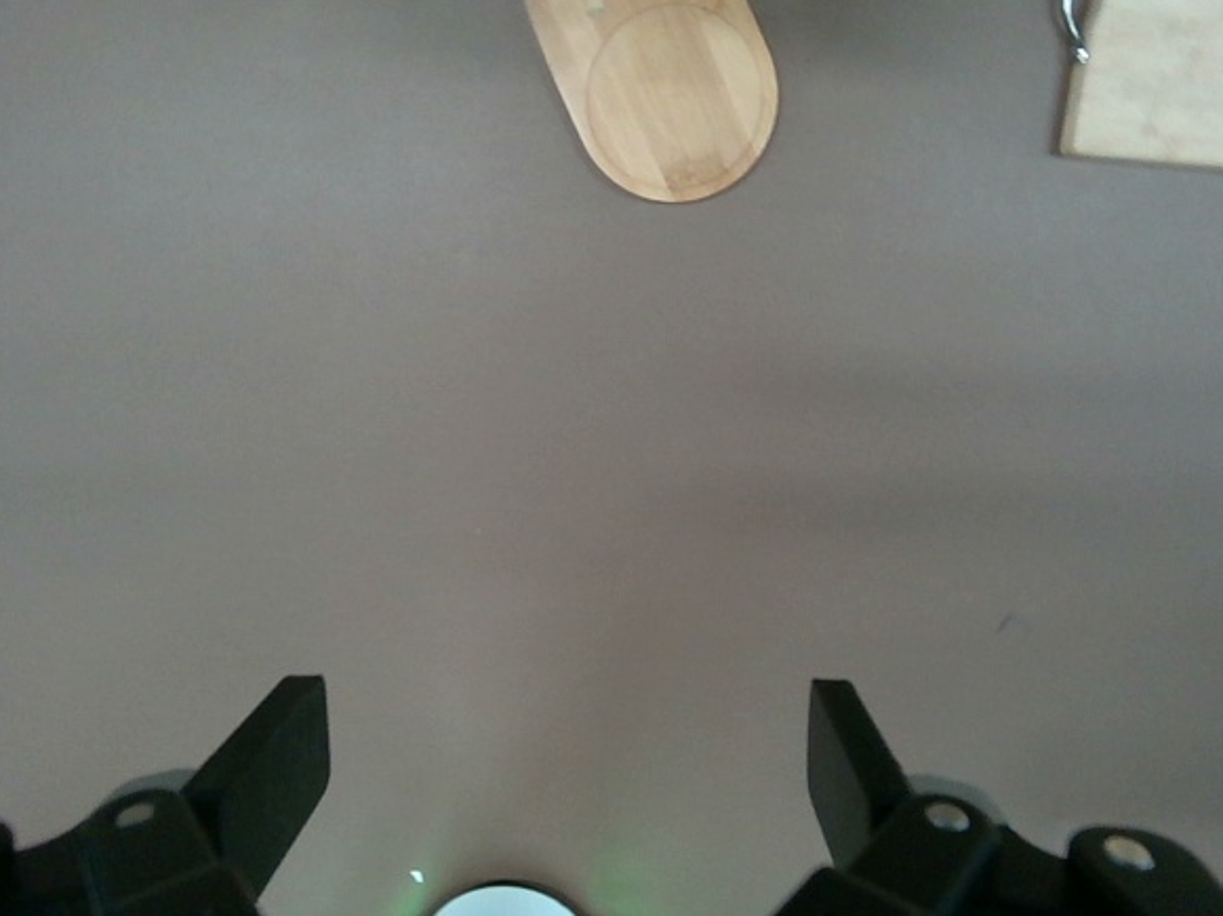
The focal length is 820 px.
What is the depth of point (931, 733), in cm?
65.7
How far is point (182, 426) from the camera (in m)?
0.602
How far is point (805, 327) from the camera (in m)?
0.592
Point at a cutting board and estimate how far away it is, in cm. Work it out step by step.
Position in the image: (651, 43)
Opposite edges: (554, 81), (746, 1)
Size in the image = sqrt((746 - 554)^2 + (81 - 1)^2) = 208 px
True size: about 13.8 cm
Depth = focal length * true size / size in the image = 820 * 13.8 / 208 = 54.4 cm
